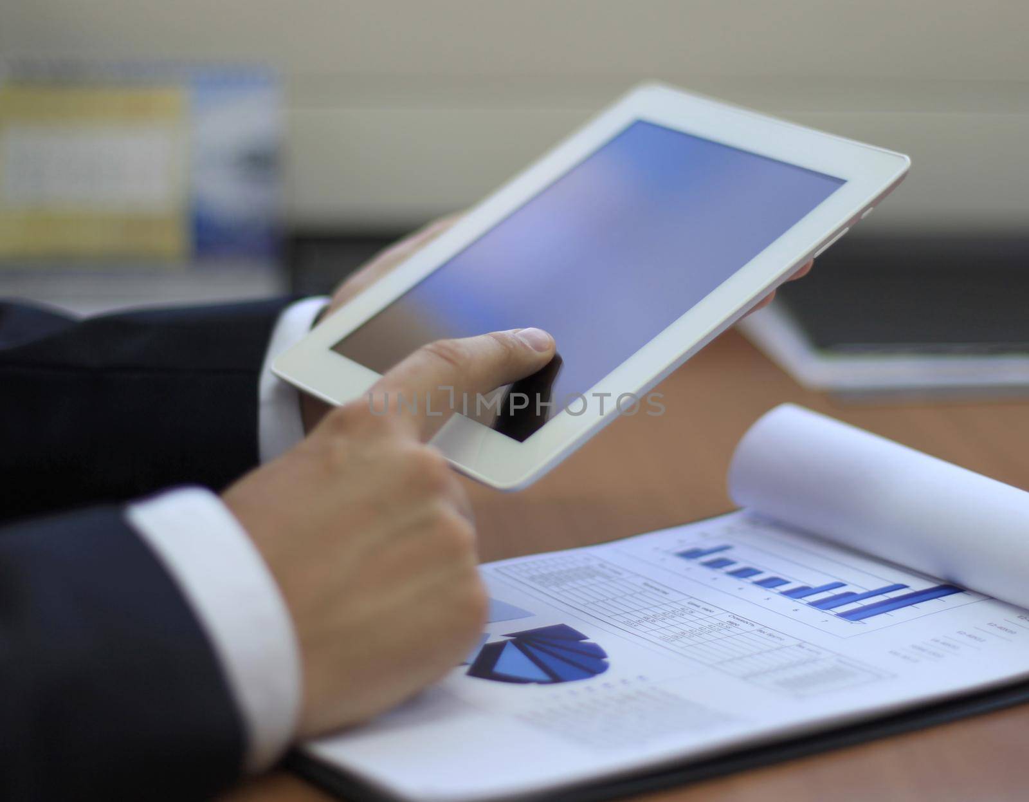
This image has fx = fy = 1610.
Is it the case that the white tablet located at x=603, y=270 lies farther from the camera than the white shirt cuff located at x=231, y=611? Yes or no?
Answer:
Yes.
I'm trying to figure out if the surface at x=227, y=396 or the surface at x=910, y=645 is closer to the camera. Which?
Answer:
surface at x=910, y=645
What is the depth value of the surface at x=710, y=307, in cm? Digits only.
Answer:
68.7
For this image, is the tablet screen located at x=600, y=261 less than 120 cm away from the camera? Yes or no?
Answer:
Yes.
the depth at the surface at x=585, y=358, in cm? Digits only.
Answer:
69.2
